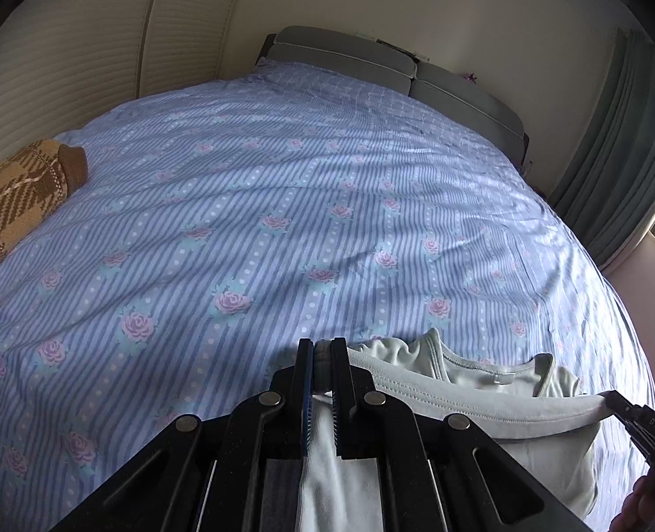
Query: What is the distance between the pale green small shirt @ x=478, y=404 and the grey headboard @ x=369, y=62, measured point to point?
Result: 69.6in
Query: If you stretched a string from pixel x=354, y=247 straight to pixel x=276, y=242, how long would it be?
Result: 2.7in
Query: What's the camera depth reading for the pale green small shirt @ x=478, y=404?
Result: 5.2in
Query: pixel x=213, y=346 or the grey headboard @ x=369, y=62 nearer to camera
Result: pixel x=213, y=346
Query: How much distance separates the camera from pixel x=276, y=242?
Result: 8.4in
